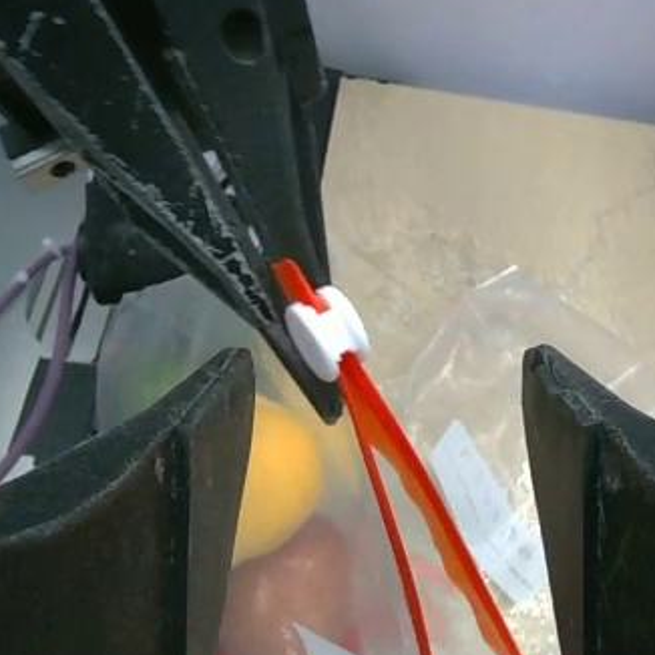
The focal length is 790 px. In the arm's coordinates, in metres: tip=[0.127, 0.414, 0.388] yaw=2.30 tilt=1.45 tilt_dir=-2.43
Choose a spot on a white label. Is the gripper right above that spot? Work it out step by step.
White label: pixel (507, 547)
Going straight down, the gripper lands at: (378, 395)
Error right in the picture: about 0.113 m
Error up in the picture: about 0.048 m, after correcting for the viewing angle (in raw pixels, the point is below the landing spot)
Picture right, in the arm's axes = (cos(yaw), sin(yaw)) = (cos(2.30), sin(2.30)) = (-0.666, 0.746)
Picture up, in the arm's axes = (-sin(yaw), cos(yaw)) = (-0.746, -0.666)
Move = error right * picture right + error up * picture up = 0.113 * (-0.666, 0.746) + 0.048 * (-0.746, -0.666) = (-0.111, 0.052) m
Target = tip + move = (0.127, 0.414) + (-0.111, 0.052) = (0.016, 0.466) m
Distance to move = sqrt((-0.111)^2 + 0.052^2) = 0.123 m
Lined up (within 0.02 m)? 0.123 >= 0.02, so no
